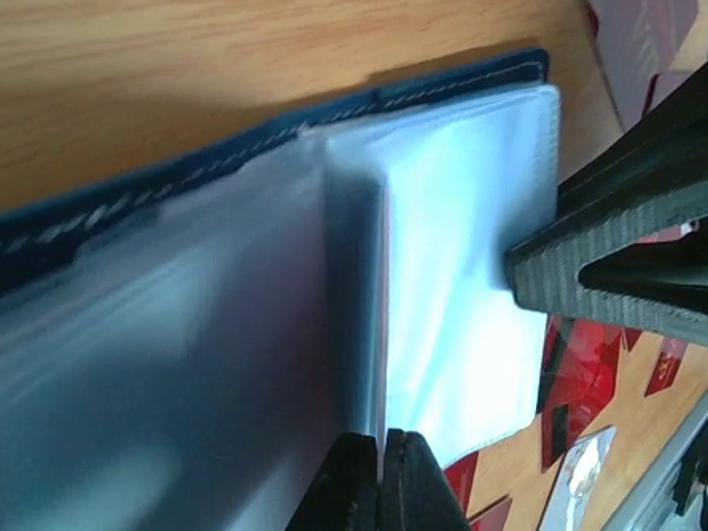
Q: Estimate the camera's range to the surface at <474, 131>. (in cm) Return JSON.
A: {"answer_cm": 12.5}
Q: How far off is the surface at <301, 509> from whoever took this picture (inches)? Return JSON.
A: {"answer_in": 2.8}
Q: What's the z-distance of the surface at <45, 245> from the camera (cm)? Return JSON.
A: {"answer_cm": 8.1}
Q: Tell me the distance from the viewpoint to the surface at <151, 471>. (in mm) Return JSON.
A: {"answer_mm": 99}
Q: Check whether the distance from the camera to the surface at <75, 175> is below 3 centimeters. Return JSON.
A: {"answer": false}
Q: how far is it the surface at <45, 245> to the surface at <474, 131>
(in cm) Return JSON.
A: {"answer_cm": 8.1}
